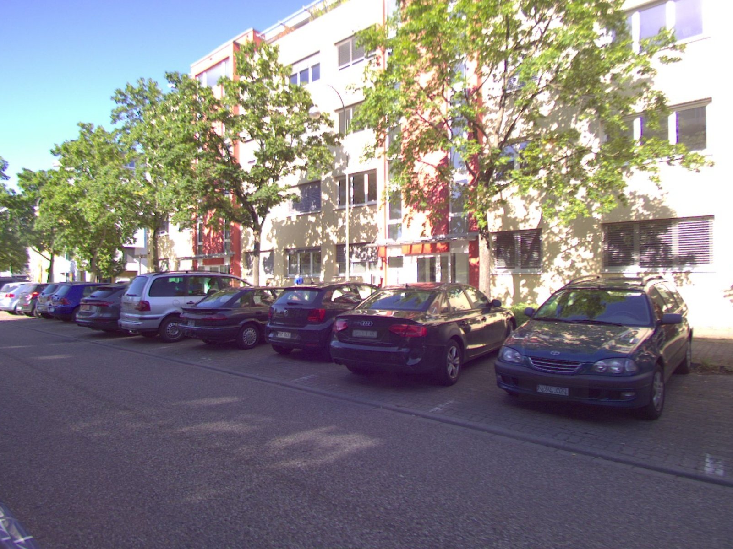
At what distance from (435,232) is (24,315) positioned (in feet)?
61.0

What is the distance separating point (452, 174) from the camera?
598 inches

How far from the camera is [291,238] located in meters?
25.2

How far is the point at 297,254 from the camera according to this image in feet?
82.4

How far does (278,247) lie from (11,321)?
41.8 feet

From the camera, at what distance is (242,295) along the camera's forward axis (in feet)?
32.9

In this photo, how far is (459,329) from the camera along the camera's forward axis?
668 centimetres

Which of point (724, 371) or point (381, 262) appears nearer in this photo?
point (724, 371)

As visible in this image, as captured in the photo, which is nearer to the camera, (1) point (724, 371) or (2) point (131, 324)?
(1) point (724, 371)

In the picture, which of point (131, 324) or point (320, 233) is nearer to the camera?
point (131, 324)

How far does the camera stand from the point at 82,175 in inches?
1280

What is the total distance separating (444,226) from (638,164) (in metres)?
7.29

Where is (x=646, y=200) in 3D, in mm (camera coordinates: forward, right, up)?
(14729, 8789, 2269)

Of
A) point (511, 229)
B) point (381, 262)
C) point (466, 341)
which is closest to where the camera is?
point (466, 341)

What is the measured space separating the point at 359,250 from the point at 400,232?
7.22 ft

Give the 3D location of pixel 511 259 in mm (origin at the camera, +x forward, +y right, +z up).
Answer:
(17587, 5516, 556)

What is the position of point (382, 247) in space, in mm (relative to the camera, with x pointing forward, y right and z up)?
(19489, 691, 1137)

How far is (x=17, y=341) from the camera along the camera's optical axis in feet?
38.6

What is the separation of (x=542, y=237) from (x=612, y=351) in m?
16.1

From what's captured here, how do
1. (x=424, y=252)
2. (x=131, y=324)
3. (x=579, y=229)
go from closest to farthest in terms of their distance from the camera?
1. (x=131, y=324)
2. (x=579, y=229)
3. (x=424, y=252)

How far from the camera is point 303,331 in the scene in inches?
321

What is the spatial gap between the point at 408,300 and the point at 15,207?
1650 inches

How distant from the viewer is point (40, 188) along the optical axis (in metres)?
37.4
